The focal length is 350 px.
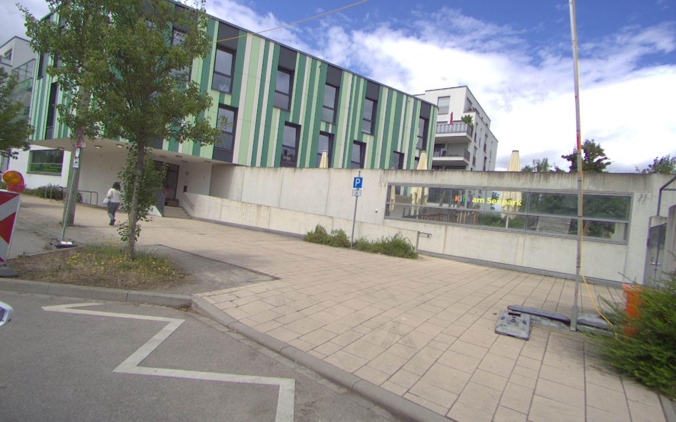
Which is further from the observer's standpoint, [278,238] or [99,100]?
[278,238]

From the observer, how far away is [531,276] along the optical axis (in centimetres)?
1065

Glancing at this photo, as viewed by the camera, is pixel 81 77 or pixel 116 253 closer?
pixel 81 77

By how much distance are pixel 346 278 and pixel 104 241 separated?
21.3 feet

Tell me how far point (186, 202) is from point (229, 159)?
3.57 meters

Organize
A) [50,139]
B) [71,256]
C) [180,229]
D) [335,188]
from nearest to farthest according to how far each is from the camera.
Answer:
[71,256] < [180,229] < [335,188] < [50,139]

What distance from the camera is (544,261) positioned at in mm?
11658

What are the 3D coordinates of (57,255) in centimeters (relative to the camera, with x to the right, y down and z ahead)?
(-527, 63, 649)

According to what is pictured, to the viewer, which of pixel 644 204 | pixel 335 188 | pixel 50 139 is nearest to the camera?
pixel 644 204

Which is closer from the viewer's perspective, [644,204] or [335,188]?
[644,204]

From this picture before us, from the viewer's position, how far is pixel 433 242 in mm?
13830

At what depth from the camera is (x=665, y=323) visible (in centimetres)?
350

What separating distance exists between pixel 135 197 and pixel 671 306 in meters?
7.98

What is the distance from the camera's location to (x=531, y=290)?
8.30 m

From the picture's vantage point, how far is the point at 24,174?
34019mm

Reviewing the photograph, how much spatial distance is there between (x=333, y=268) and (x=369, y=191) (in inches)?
300

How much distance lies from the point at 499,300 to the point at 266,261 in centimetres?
524

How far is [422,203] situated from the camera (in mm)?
15239

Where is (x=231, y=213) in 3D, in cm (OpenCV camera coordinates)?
(-573, -33, 1850)

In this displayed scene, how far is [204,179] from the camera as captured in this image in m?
22.8

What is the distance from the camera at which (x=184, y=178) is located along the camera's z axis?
2420 centimetres

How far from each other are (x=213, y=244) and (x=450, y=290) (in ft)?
23.2

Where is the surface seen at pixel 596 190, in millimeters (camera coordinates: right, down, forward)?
(8107, -897, 10944)
